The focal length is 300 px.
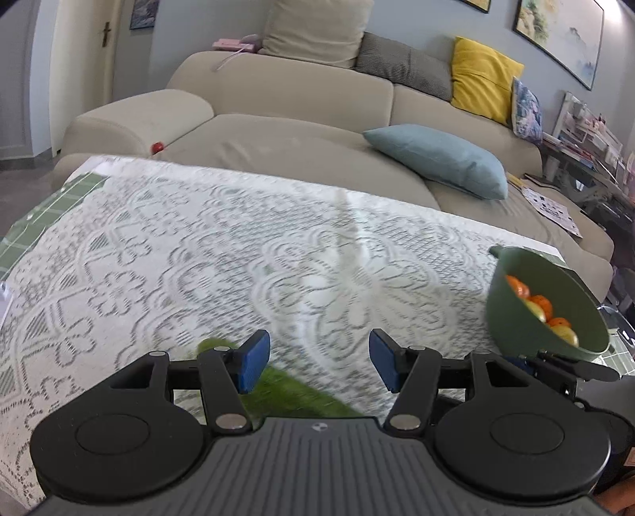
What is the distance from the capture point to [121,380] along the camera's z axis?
0.236ft

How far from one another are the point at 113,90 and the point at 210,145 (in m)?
2.50

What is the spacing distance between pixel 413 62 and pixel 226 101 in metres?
0.87

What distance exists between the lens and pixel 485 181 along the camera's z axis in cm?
70.0

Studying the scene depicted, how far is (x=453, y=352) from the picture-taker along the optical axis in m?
0.28

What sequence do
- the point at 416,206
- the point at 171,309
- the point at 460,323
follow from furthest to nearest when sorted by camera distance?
the point at 416,206 > the point at 460,323 > the point at 171,309

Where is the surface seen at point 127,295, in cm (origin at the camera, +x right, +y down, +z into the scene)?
(-19.0, 3.0, 24.9)

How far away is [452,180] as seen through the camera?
75.4cm

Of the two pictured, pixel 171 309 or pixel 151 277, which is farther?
pixel 151 277

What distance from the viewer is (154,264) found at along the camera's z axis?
0.29 metres

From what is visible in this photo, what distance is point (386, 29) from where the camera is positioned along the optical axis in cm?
106.8

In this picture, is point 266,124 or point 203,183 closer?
point 203,183

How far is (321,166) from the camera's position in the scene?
65.2 cm

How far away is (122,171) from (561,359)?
0.69 meters

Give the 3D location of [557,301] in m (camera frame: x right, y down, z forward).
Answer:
(0.355, 0.053, 0.331)

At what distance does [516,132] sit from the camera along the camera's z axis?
3.846 ft

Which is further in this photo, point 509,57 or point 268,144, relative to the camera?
point 509,57

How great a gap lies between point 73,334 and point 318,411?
226 millimetres

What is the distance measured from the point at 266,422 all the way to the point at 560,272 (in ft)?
1.51

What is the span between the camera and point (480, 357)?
8.8 centimetres

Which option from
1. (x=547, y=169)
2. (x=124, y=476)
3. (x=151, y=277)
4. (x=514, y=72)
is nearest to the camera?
(x=124, y=476)

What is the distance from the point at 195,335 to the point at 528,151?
174.2 centimetres

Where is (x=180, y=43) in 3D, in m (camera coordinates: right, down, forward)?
(-0.693, -1.111, 1.048)
